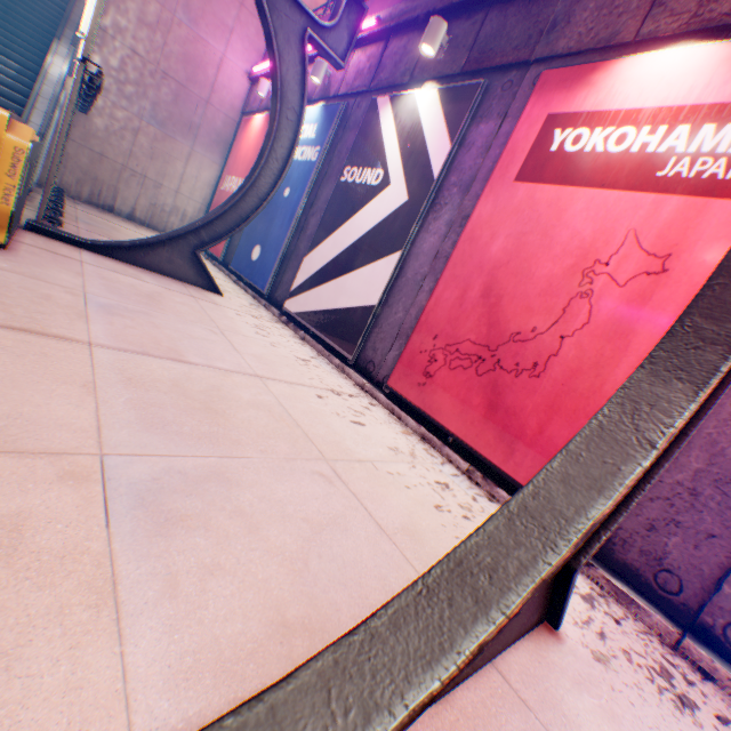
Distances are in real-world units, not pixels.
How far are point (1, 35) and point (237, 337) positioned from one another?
40.6 feet

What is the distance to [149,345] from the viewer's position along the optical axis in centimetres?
348

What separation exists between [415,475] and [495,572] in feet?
6.93

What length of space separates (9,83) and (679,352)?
14.4 m

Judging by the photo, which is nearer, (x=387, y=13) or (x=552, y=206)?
(x=552, y=206)

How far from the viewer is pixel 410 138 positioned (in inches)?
231

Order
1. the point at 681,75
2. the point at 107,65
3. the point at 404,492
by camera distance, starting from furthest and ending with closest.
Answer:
the point at 107,65
the point at 681,75
the point at 404,492

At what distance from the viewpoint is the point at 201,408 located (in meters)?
2.83

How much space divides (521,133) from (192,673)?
558 cm

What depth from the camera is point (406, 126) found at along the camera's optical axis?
6004 millimetres

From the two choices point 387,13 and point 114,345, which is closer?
point 114,345

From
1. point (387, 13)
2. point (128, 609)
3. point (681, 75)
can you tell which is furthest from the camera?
point (387, 13)

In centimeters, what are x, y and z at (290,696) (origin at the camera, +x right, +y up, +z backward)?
(-22, -96, -106)

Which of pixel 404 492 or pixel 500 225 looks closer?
pixel 404 492

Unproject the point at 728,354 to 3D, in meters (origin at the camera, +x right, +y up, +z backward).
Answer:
(1.66, 0.05, -1.68)

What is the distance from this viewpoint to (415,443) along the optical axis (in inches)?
169

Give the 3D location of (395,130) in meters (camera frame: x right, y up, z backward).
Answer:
(0.51, 3.96, -6.17)

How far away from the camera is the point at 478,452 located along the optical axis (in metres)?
4.02

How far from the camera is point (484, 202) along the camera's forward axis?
4.60 metres

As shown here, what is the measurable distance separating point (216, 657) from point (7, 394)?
1841 millimetres

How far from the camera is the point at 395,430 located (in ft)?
14.6

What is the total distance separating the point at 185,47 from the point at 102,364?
13.2 m

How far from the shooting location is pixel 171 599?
1393 millimetres
